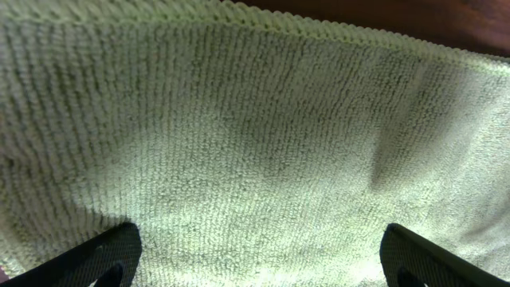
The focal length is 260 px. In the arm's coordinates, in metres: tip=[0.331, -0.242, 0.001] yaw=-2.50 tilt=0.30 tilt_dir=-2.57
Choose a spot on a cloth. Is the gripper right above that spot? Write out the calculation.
Cloth: at (236, 126)
Spot straight below the gripper: (248, 218)
Offset right in the image ≈ -0.003 m
Offset up in the image ≈ 0.040 m
Image right, in the arm's axes = (cos(yaw), sin(yaw)) = (cos(-2.50), sin(-2.50)) = (-0.801, -0.598)
Image up, in the arm's axes = (-sin(yaw), cos(yaw)) = (0.598, -0.801)
Move = offset right × image right + offset up × image up = -0.003 × (-0.801, -0.598) + 0.040 × (0.598, -0.801) = (0.026, -0.030) m
Goal = tip + move = (0.331, -0.242) + (0.026, -0.030) = (0.357, -0.272) m
Length of the move = √(0.026² + (-0.030)²) = 0.040 m
Lined up (within 0.02 m)? 0.040 ≥ 0.02, so no
